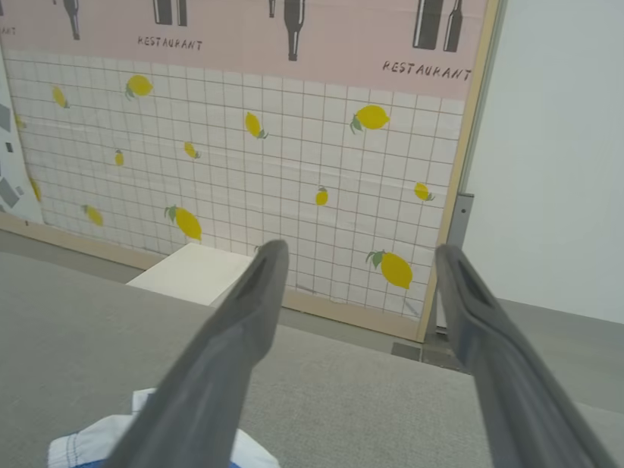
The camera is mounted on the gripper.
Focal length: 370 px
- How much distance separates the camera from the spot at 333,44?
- 74.5 cm
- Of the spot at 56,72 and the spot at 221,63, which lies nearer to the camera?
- the spot at 221,63
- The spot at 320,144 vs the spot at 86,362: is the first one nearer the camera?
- nope
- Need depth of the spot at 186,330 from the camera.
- 45.8 cm
